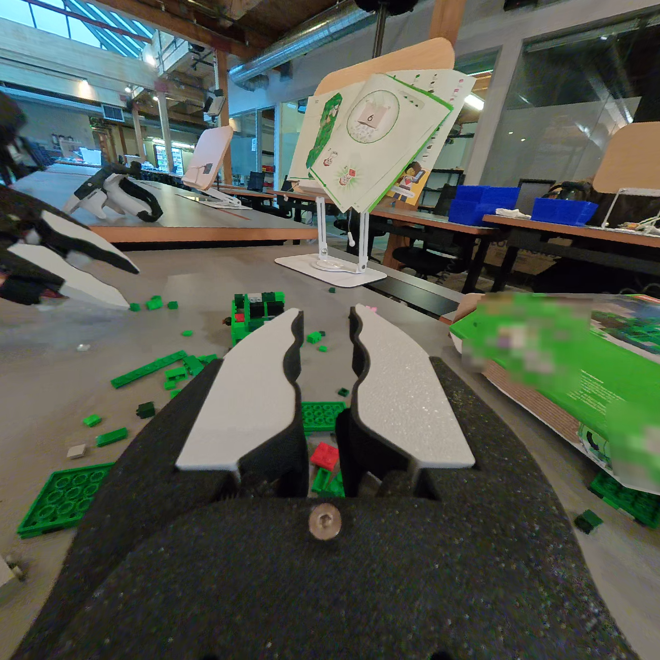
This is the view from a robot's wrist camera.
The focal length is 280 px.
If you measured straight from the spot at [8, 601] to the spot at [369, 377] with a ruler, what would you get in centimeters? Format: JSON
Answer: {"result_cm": 18}
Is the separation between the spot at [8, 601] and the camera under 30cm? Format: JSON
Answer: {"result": true}
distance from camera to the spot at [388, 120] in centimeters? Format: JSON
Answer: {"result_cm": 43}
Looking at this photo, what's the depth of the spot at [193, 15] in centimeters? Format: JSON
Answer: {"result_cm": 451}
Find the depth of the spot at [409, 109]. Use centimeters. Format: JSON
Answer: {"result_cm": 42}
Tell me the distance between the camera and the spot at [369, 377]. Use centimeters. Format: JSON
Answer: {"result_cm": 9}
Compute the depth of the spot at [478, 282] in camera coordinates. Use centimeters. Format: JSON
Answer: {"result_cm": 351}
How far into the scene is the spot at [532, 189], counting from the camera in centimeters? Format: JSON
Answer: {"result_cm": 212}
